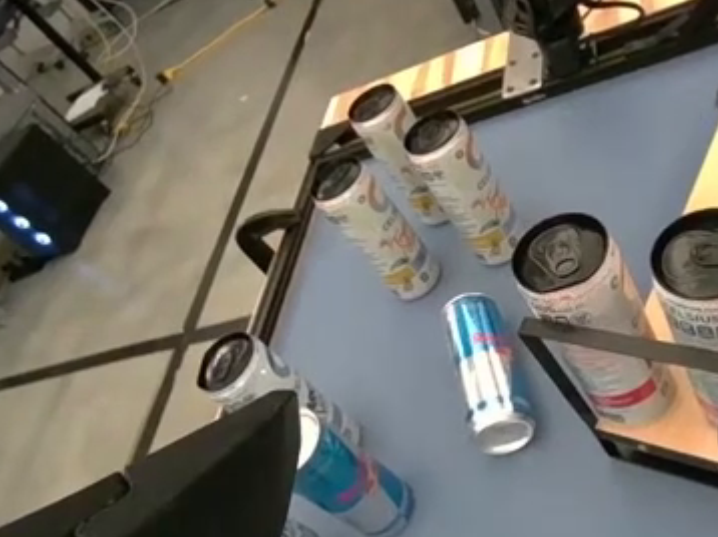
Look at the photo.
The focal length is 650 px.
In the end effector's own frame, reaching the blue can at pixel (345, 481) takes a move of 8.5 cm left, 21.4 cm down and 28.7 cm forward.
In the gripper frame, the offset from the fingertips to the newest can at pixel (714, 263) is 11.1 cm right, 2.8 cm down and 19.2 cm forward.
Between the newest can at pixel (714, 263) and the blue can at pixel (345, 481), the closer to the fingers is the newest can.
